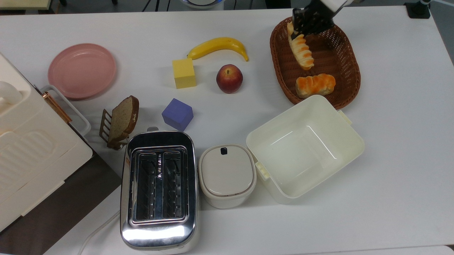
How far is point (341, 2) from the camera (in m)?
0.715
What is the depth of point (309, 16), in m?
0.834
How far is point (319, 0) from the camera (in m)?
0.785
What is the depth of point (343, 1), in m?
0.716
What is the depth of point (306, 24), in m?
0.855
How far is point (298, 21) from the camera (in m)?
0.847
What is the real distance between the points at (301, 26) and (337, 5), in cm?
17.4
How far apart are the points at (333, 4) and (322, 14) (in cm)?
8.4
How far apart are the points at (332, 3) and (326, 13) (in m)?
0.081
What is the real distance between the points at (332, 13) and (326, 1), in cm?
8.4
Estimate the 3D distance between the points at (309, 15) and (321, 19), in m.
0.036
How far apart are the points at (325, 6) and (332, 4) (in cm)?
6.9
